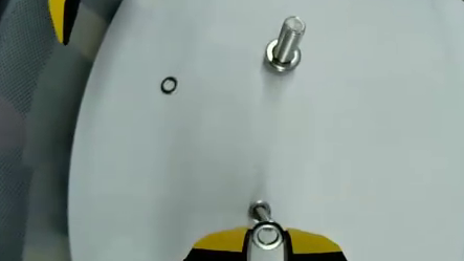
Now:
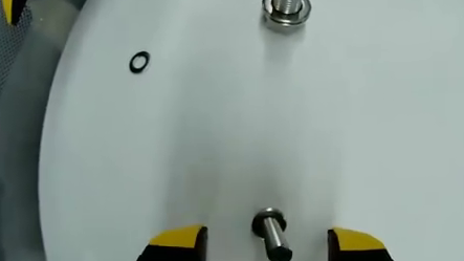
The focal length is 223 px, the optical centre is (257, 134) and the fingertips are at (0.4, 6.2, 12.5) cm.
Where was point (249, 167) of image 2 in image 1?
[247, 173]
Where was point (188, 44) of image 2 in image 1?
[207, 75]
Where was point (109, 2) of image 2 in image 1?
[138, 23]
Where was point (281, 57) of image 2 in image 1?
[275, 93]
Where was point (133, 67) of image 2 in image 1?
[163, 88]
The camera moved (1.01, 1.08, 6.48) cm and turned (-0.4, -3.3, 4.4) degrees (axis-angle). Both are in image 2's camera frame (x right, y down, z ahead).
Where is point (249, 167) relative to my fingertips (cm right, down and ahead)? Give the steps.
Match in image 1: (247, 173)
Lens distortion: small
Corrected for the turn = (247, 173) rotated by (0.4, 3.3, -4.4) degrees = (263, 172)
Shift in x = 263 − 249 = 14 px
Pixels from centre = 263 − 257 = 6 px
Depth = (focal length × move right − pixels from centre × move ahead) / shift = (223 × 1.01 − 6 × 6.48) / 14 = (225.23 − 38.88) / 14 = 186.35 / 14 = 13.3 cm
Right of the camera = (x − centre x) × depth / focal length = (249 − 257) × 13.3 / 223 = -0.5 cm
Down from the camera = (y − centre y) × depth / focal length = (167 − 134) × 13.3 / 223 = 2.0 cm
Offset = (right, down, depth) − fingertips = (-0.5, 2.0, 13.3) − (0.4, 6.2, 12.5) = (-0.9, -4.2, 0.8) cm
Between the fingers? no
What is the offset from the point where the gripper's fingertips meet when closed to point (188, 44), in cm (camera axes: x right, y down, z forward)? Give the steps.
Match in image 1: (207, 75)
Lens distortion: too large to triangulate
Depth ≈ 15.2 cm
Right of the camera ≈ -5.2 cm
Down from the camera ≈ -6.7 cm
Offset = (right, down, depth) − fingertips = (-5.2, -6.7, 15.2) − (0.4, 6.2, 12.5) = (-5.6, -12.9, 2.7) cm
Between the fingers? no
